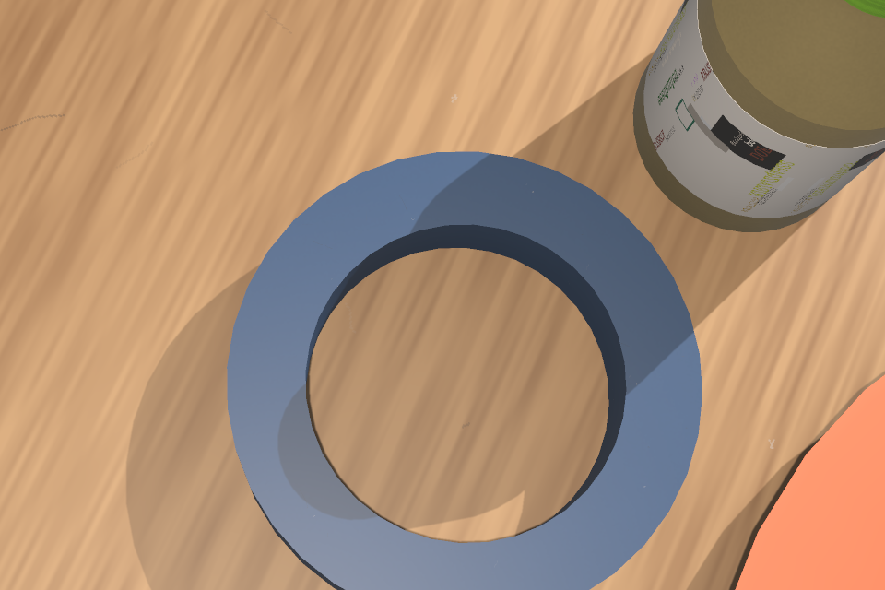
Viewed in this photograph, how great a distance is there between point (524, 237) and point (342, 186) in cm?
4.5

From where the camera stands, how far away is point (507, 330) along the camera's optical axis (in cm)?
42.6

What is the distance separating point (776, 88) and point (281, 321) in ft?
0.418

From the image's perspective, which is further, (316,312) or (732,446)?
(732,446)

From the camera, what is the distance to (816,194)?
1.320 ft

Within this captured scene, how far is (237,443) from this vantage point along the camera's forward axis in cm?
39.1

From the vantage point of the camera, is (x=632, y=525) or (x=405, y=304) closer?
(x=632, y=525)

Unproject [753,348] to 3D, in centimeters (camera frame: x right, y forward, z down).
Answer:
(7.9, 42.9, 1.4)

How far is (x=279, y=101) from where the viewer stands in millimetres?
433

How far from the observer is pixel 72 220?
423mm

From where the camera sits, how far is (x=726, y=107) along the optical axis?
0.368m

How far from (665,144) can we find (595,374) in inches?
2.38

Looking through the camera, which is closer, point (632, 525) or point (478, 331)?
point (632, 525)

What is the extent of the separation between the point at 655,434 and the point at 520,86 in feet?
0.331

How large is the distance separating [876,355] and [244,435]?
0.163 m

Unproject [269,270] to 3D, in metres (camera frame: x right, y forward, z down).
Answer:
(-0.041, 0.400, -0.006)

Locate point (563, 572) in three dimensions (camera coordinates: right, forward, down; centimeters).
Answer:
(2.8, 39.0, 6.4)

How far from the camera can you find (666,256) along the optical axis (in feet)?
1.420

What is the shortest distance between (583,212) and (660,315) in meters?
0.031

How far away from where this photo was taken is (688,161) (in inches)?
16.04

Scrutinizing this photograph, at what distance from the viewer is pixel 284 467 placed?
1.280ft
